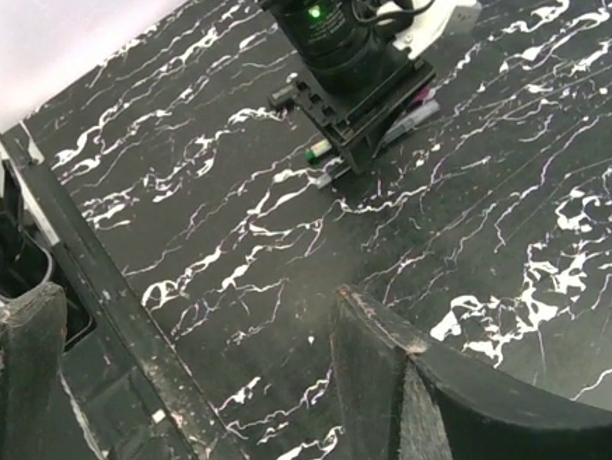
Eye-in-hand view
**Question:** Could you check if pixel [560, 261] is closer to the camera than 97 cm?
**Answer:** yes

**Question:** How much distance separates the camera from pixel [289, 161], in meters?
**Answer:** It's about 0.615 m away.

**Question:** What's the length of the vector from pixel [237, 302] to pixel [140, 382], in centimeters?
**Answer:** About 10.9 cm apart.

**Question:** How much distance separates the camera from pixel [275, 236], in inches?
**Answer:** Looks like 22.4 in.

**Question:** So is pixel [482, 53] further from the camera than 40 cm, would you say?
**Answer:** yes

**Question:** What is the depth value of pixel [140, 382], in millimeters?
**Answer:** Its depth is about 515 mm.

